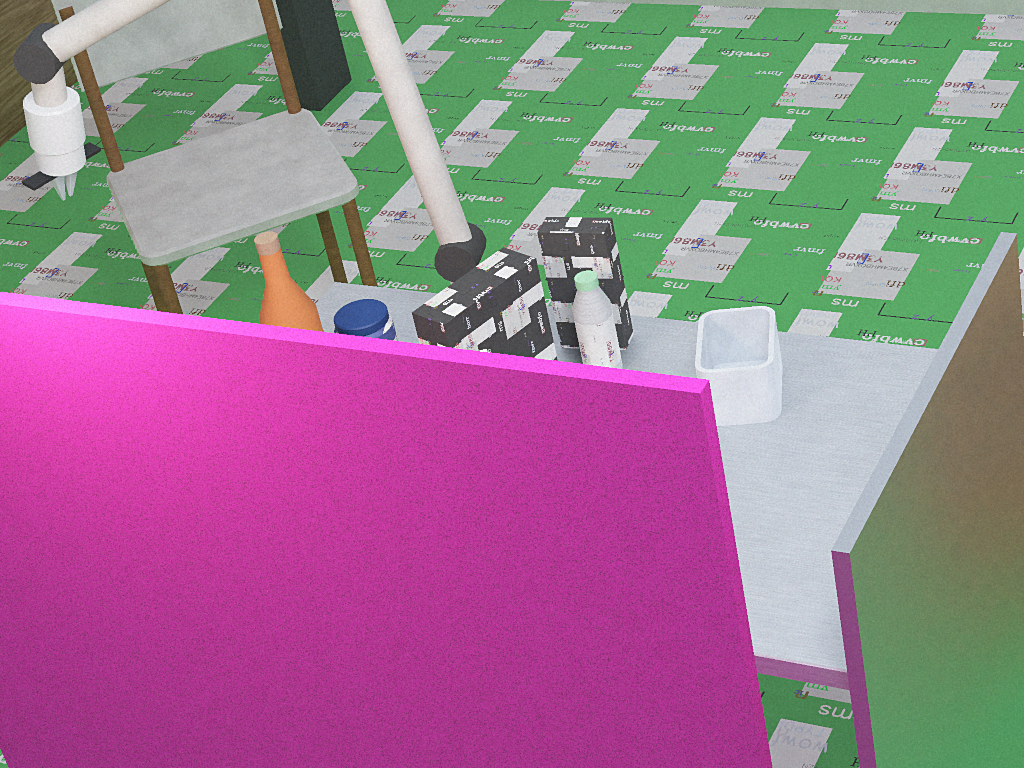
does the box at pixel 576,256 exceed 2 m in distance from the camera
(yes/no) Yes
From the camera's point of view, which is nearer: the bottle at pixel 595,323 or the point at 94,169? The bottle at pixel 595,323
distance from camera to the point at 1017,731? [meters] Roughly 2.96 m
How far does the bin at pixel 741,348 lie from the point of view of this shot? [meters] Roughly 2.85 m
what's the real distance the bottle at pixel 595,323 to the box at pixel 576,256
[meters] Roughly 0.10 m
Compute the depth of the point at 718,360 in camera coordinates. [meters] Roughly 2.86 m
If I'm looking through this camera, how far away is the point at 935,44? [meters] Roughly 5.22 m
